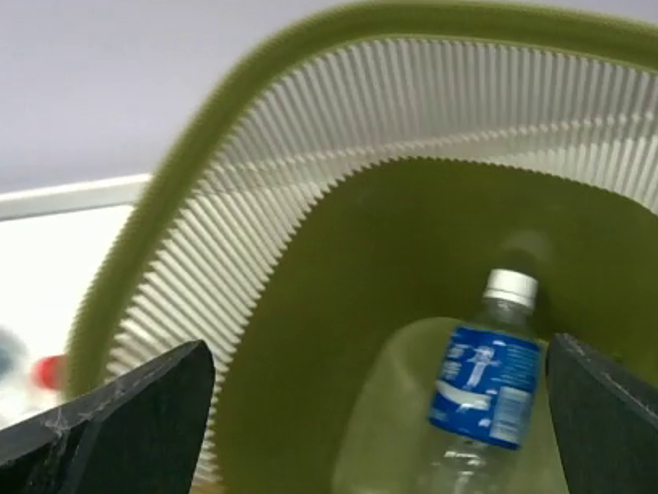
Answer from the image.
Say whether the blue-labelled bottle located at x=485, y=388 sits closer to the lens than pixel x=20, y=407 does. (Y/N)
Y
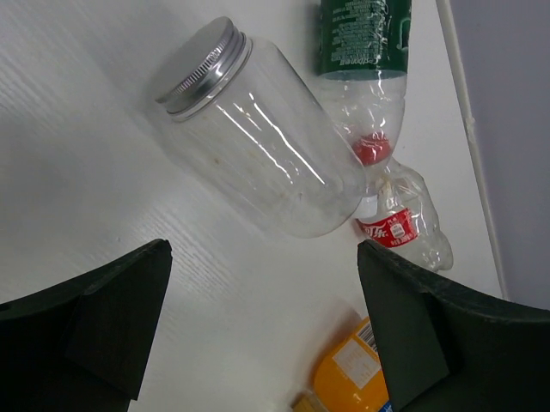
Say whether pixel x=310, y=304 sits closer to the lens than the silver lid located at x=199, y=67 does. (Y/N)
N
